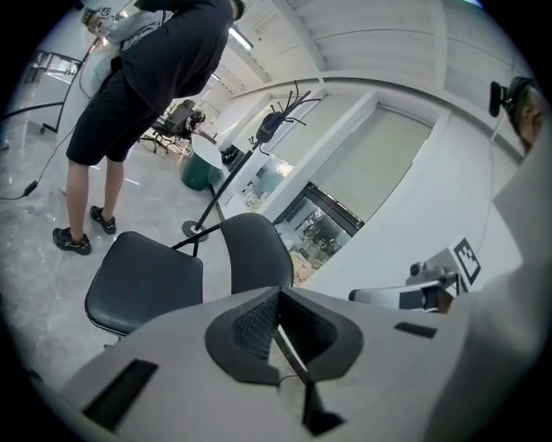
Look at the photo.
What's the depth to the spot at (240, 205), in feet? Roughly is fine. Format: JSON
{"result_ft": 5}
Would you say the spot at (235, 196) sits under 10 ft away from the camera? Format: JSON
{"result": true}
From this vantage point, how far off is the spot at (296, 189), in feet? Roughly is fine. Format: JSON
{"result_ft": 5}
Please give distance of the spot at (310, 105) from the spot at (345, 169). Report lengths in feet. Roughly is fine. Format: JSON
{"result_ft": 5}
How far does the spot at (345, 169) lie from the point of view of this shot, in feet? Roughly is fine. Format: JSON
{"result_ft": 4}
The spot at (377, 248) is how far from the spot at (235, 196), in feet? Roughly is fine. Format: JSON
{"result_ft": 6}
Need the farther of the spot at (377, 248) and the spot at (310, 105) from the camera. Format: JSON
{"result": "spot at (310, 105)"}
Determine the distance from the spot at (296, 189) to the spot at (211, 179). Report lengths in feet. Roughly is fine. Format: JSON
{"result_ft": 5}
